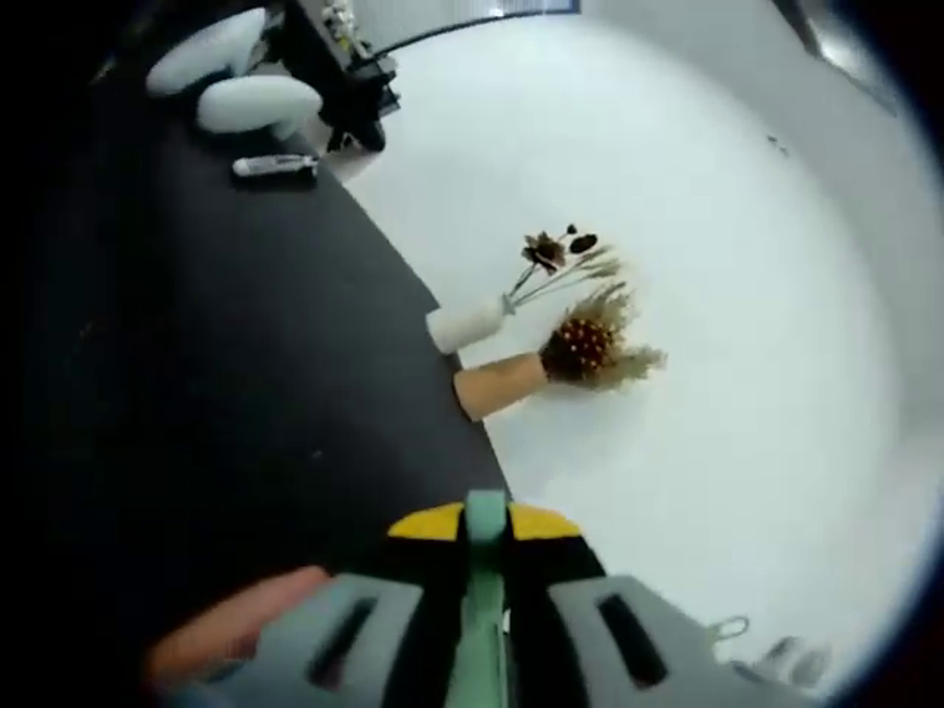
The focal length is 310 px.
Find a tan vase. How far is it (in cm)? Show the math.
Location: (487, 390)
Edges: (492, 362), (508, 405)
Apparent span = √((508 - 492)² + (405 - 362)²) = 46 px
Real span ≈ 7.1 cm
Distance = focal length × real span / apparent span = 310 × 7.1 / 46 = 47.8 cm
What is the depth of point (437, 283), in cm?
69.1
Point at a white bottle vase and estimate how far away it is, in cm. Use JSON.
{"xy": [457, 328], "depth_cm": 47.6}
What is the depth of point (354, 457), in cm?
16.0
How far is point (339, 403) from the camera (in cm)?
16.8
